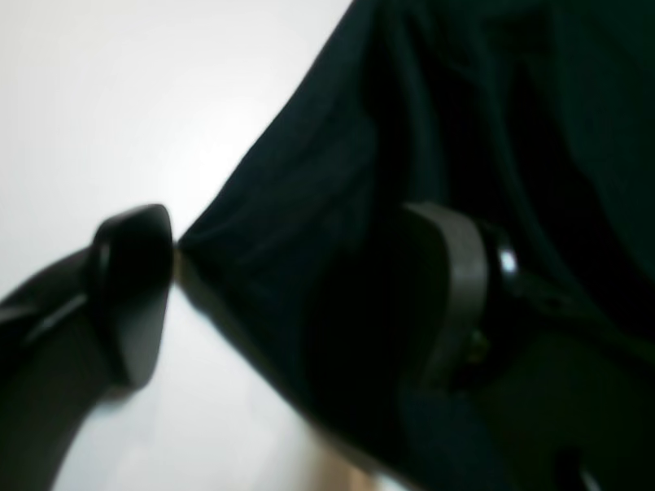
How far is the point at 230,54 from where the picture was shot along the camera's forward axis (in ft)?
0.466

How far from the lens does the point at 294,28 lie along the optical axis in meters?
0.153

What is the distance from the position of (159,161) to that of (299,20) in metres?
0.073

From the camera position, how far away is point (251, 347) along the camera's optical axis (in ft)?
0.378

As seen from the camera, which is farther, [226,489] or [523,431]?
[226,489]

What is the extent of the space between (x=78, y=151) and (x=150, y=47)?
41 millimetres

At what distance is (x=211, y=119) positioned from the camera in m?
0.133

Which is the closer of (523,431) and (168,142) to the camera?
(523,431)

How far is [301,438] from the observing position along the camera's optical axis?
0.121 meters

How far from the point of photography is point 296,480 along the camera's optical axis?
0.118 metres

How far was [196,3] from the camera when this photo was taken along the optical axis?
0.142m

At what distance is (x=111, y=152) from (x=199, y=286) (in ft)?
0.155

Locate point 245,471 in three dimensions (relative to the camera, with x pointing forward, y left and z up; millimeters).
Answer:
(113, 22, -60)

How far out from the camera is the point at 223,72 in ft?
0.457

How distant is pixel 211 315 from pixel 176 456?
0.037 m

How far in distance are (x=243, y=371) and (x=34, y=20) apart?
11.5cm

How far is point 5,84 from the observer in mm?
113

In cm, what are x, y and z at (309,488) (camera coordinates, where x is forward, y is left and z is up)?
(11.9, 0.5, -6.7)

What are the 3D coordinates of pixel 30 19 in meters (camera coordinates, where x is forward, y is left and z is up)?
(0.119, 0.084, 0.064)

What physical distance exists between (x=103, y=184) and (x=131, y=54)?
4.2 centimetres

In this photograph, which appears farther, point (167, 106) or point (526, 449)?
point (167, 106)
